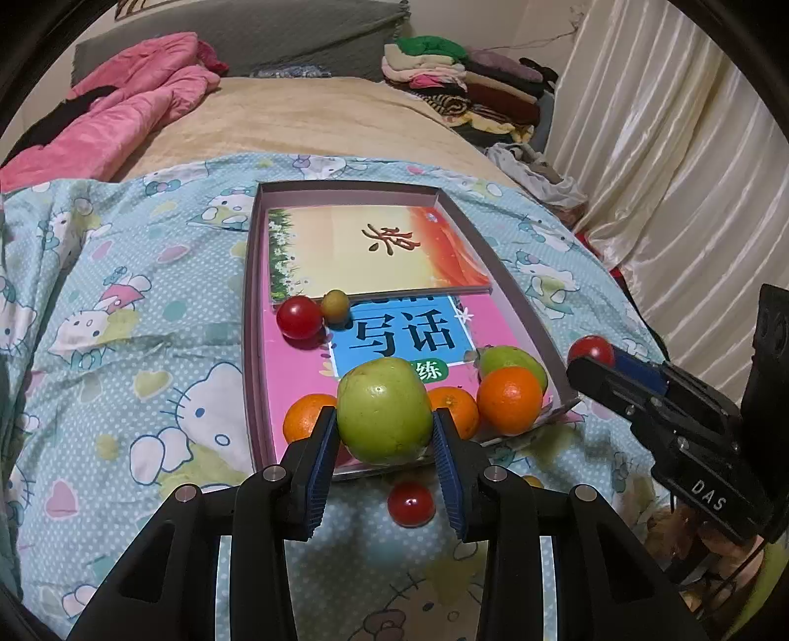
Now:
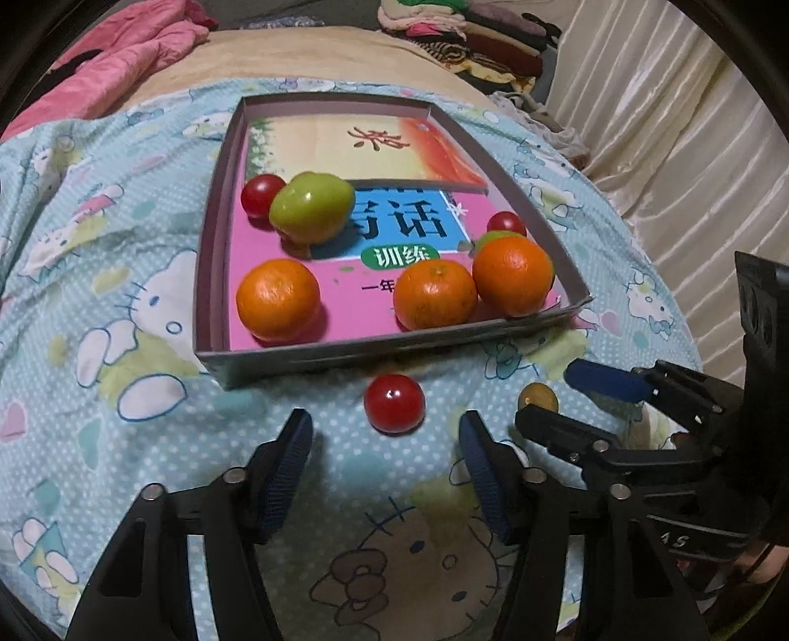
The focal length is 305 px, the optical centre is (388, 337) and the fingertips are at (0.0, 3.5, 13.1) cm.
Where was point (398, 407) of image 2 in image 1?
[414, 510]
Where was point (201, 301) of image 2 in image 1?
[251, 422]
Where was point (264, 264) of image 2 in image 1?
[304, 397]
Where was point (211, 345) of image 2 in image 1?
[263, 461]
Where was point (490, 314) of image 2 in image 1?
[490, 429]
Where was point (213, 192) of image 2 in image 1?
[246, 308]
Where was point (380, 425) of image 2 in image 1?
[400, 521]
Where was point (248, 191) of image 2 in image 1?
[283, 314]
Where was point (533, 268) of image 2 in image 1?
[526, 402]
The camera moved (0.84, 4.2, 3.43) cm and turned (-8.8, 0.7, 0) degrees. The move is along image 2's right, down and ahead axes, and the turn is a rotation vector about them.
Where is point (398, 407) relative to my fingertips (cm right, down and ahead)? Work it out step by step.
In image 1: (414, 510)
Lens distortion: too large to triangulate
Depth by eye ≈ 12.8 cm
Right of the camera = (x - centre x) * depth / focal length = (398 - 388) * 12.8 / 305 = 0.4 cm
Down from the camera = (y - centre y) * depth / focal length = (407 - 337) * 12.8 / 305 = 2.9 cm
Offset = (right, down, depth) - fingertips = (0.4, 2.9, 12.8) - (0.0, 3.5, 13.1) = (0.4, -0.6, -0.3) cm
Between the fingers? yes
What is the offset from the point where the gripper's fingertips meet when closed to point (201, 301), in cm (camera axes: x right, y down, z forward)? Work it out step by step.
In image 1: (251, 422)
Lens distortion: too large to triangulate
Depth by eye ≈ 11.4 cm
Right of the camera ≈ -8.1 cm
Down from the camera ≈ -1.6 cm
Offset = (right, down, depth) - fingertips = (-8.1, -1.6, 11.4) - (0.0, 3.5, 13.1) = (-8.1, -5.1, -1.7) cm
Between the fingers? no
